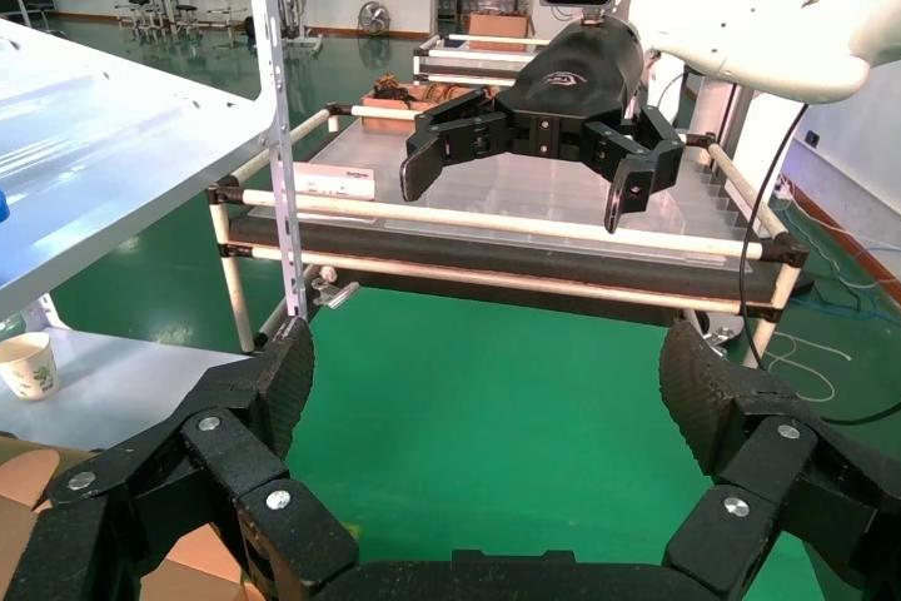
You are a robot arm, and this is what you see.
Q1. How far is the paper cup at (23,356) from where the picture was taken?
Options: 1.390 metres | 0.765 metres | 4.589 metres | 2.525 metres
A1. 0.765 metres

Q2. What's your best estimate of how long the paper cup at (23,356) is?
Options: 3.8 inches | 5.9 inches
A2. 3.8 inches

